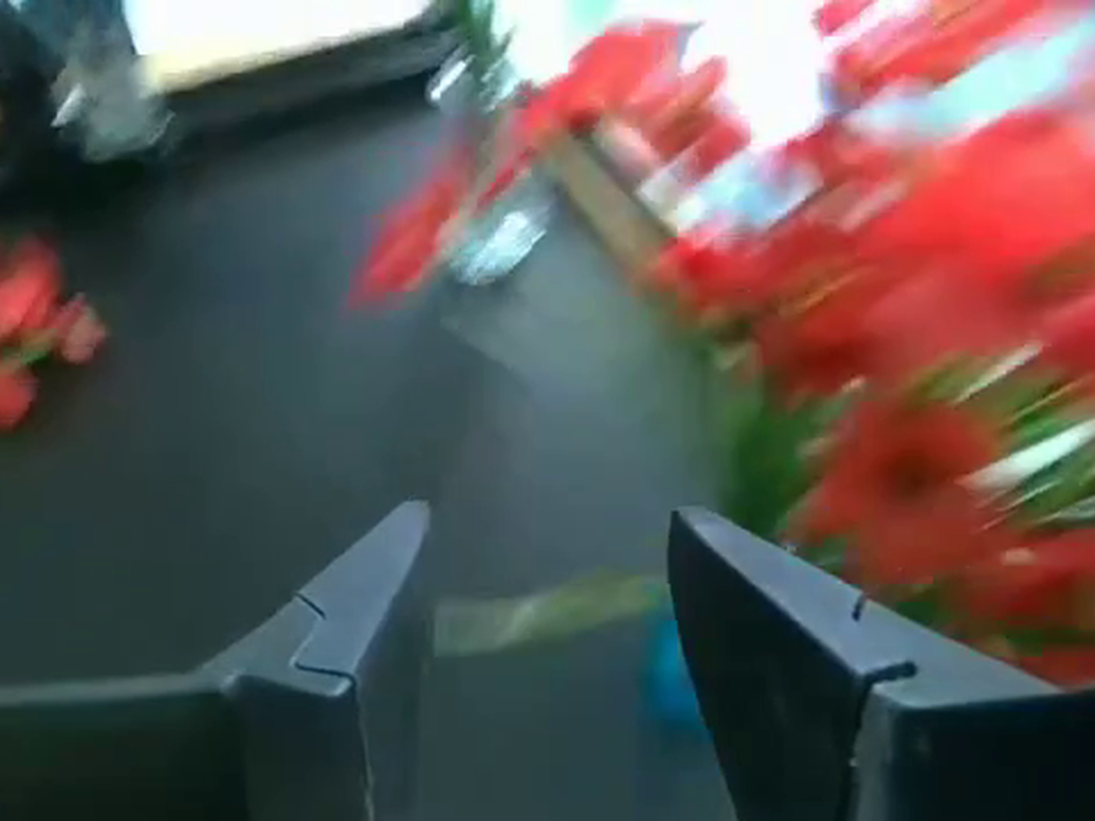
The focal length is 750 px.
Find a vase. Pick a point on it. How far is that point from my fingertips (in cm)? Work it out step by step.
Where the fingertips would meet: at (581, 537), depth: about 10.9 cm
Vase: at (498, 229), depth: about 46.6 cm
Ahead = object depth - fingertip depth = 46.6 - 10.9 = 35.7 cm
Right of the fingertips: about -1.8 cm
Down from the fingertips: about -13.2 cm
Straight-line distance = sqrt(ahead^2 + right^2 + down^2) = sqrt(35.7^2 + (-1.8)^2 + (-13.2)^2) = 38.1 cm
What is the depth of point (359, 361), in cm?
47.3
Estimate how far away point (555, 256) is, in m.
0.526
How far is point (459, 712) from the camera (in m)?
0.353
